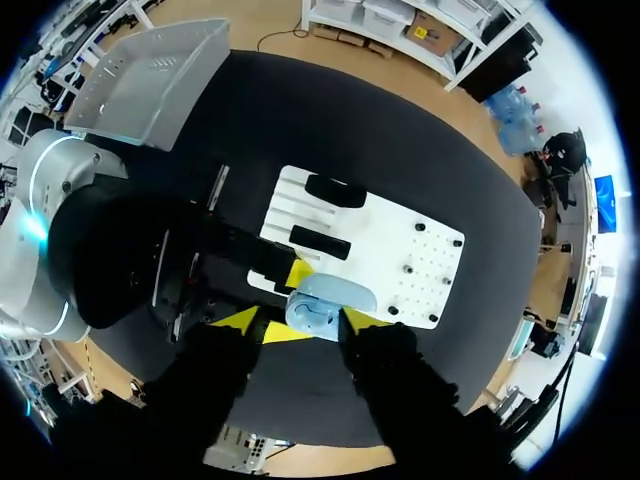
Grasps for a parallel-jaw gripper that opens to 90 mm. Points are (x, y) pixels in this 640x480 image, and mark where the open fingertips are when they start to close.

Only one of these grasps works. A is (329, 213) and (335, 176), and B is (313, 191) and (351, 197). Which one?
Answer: A

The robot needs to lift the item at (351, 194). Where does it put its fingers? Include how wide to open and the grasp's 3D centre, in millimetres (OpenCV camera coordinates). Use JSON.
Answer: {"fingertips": [[326, 213], [337, 176]], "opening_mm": 48, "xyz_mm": [30, -47, 250]}

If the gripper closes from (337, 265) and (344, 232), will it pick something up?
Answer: Yes

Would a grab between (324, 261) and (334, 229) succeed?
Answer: Yes

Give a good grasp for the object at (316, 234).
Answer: [[294, 218], [342, 262]]

